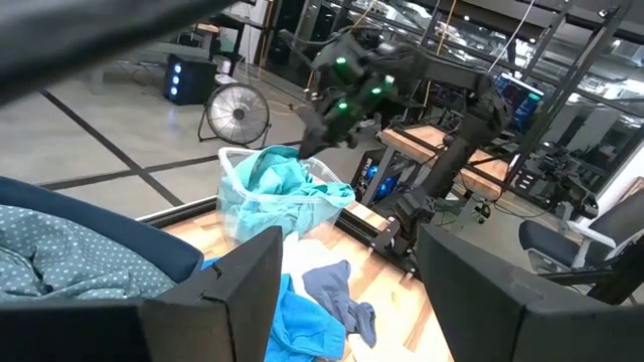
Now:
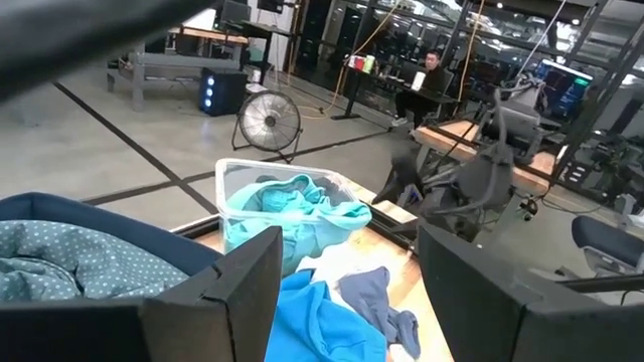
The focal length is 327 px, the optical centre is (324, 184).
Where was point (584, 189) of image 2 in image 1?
[531, 196]
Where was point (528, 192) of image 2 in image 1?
[483, 196]
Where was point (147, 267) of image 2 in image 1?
[111, 256]
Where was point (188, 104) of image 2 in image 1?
[152, 90]
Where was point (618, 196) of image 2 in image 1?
[559, 203]
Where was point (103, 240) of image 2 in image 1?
[64, 227]
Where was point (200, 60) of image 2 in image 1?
[167, 46]
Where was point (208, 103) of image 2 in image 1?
[174, 91]
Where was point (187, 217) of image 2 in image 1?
[147, 208]
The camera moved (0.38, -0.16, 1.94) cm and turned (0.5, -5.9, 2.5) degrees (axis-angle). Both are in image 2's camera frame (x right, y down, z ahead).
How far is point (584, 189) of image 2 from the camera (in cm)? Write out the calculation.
In image 1: (531, 196)
Lens distortion: small
Without the rotation = (531, 196) rotated by (-0.5, 5.9, -2.5) degrees = (582, 189)
Disparity in x = 582 − 584 = -2 px, too small to triangulate
Depth by eye ≈ 185.6 cm
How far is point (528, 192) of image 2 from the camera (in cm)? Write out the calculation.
In image 1: (483, 196)
Lens distortion: small
Without the rotation = (483, 196) rotated by (-0.5, 5.9, -2.5) degrees = (528, 192)
Disparity in x = 528 − 528 = 0 px, too small to triangulate
Depth by eye ≈ 175.5 cm
